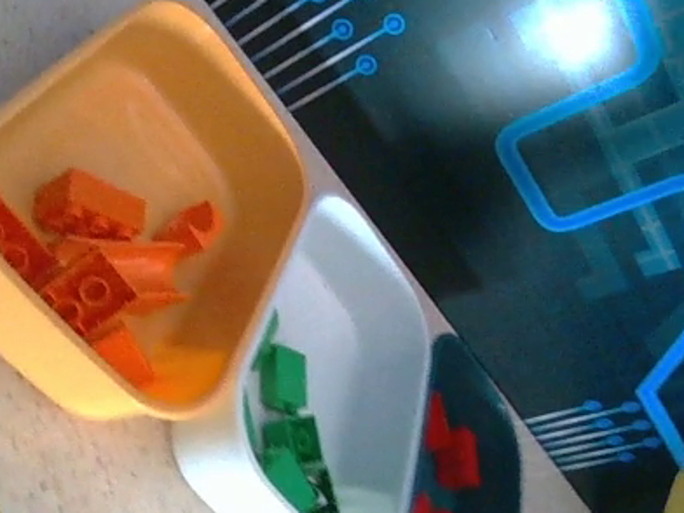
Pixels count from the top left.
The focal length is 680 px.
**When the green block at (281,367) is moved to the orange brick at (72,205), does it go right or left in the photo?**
left

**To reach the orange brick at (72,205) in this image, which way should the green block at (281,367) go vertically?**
up

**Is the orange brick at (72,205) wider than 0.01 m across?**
Yes.

